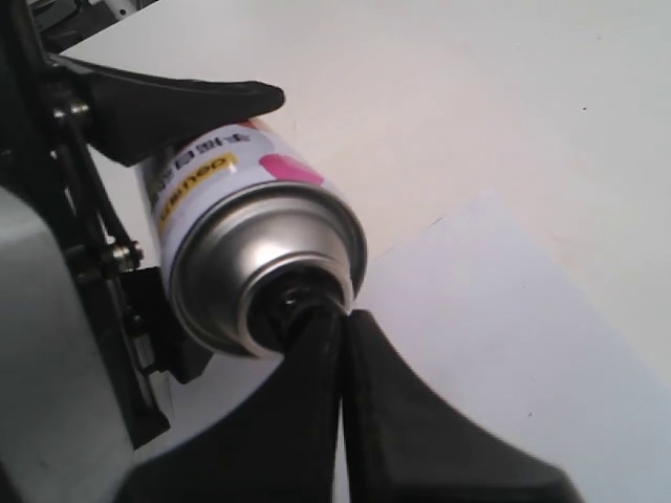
**Which is closest to the camera between the spot at x=224, y=28 and the spot at x=55, y=178?**
spot at x=55, y=178

**Need depth of the spot at x=563, y=308 from the camera. [centimeters] Digits only.**
25.2

**How far into the scene is the spot at x=372, y=346, counting from the camera in centimeters? Digits only.**
9.7

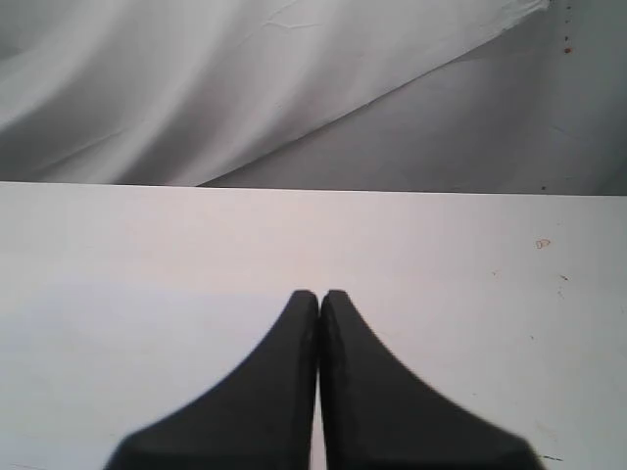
**Which is closest to the camera between the spot at x=335, y=305 and the spot at x=177, y=270?**
spot at x=335, y=305

**Need depth of the spot at x=309, y=241 from the camera. [centimeters] Digits only.**
59.5

**How far into the scene is the spot at x=350, y=164, counting from the camera in centimeters? Digits only.**
98.8

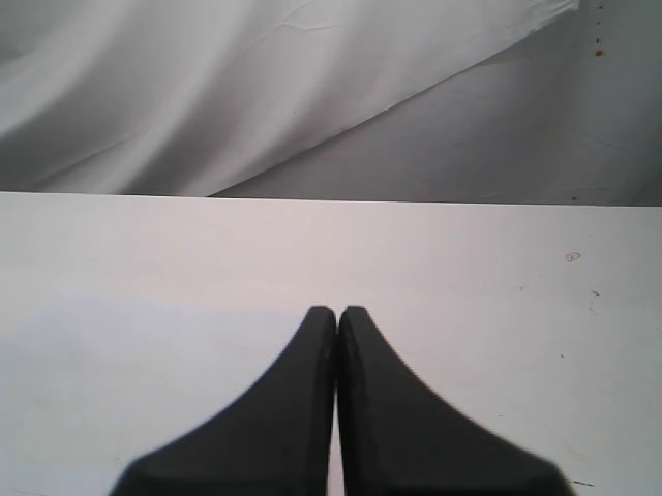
**Which is closest to the camera between the spot at x=624, y=171 and the spot at x=409, y=445?**
spot at x=409, y=445

**Need depth of the spot at x=66, y=444 from the camera. [centimeters] Digits only.**
37.4

**How far into the scene is the spot at x=89, y=272, counting from the camera in centimeters? Digits only.**
61.9

